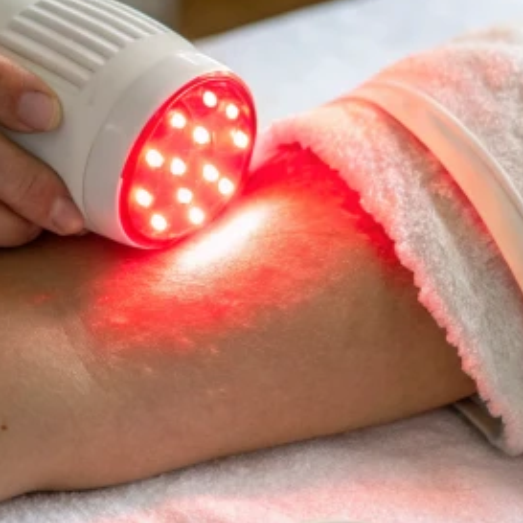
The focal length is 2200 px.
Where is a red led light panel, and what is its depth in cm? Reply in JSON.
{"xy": [188, 161], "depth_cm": 75.8}
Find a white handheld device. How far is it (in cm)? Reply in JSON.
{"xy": [66, 37], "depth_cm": 74.5}
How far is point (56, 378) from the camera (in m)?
0.756
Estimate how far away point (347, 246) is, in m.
0.793
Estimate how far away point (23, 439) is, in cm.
74.9
